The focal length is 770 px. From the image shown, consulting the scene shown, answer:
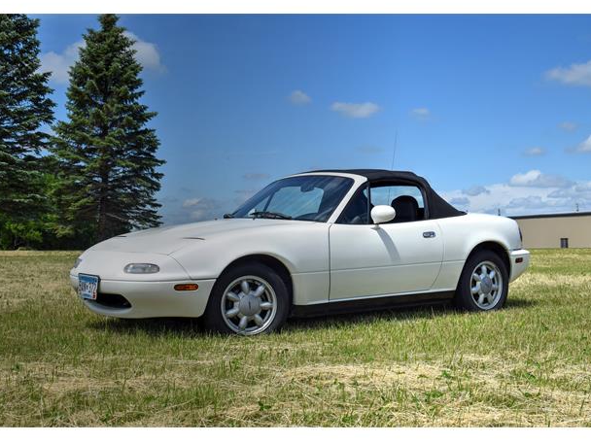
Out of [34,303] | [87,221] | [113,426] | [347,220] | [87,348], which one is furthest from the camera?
[87,221]

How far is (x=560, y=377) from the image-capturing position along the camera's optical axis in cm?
531

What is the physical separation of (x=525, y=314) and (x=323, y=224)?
262cm

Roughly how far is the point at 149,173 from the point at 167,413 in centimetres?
3101

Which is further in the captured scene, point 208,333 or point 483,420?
point 208,333

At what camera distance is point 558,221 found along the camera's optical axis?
43.9 meters

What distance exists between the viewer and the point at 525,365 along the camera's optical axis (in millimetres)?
5666

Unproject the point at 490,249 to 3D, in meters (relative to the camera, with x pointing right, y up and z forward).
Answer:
(2.19, -0.31, 8.68)

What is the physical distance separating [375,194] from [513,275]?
2.17 m

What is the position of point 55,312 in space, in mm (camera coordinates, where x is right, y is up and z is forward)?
(-2670, -1013, 8582)

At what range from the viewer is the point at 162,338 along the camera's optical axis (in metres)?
6.54

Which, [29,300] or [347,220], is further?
[29,300]

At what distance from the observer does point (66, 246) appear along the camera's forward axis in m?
41.4

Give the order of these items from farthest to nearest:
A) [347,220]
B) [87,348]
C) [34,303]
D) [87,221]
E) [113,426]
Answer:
[87,221]
[34,303]
[347,220]
[87,348]
[113,426]

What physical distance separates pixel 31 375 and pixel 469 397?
299cm

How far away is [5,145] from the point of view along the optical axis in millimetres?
30641

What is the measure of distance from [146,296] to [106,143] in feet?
93.9

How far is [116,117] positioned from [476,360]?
31088 mm

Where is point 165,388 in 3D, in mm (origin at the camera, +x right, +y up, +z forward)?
(-834, -1072, 4954)

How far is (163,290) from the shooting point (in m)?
6.43

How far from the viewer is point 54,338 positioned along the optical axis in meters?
6.78

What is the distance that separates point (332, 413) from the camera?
4397 millimetres

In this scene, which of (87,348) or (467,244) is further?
(467,244)
